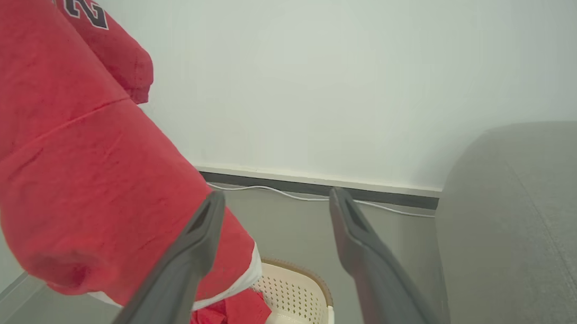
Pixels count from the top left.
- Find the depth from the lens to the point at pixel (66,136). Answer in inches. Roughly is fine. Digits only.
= 5
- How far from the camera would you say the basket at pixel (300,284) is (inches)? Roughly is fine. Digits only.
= 19
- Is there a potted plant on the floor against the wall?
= No, there isn't one.
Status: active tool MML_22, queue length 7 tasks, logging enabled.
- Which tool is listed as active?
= The active tool is MML_22.
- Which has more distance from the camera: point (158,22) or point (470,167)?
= point (158,22)
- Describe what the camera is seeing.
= Two dark gripper fingers reach into the view from the bottom, with red fabric bearing a dark number filling the left side. Below is a cream perforated basket with more red fabric in it, on a grey floor. Behind are a pale wall and a white cable along its base, and a rounded grey surface stands at the right.
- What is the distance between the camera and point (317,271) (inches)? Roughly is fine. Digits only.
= 25
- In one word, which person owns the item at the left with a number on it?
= Unknown
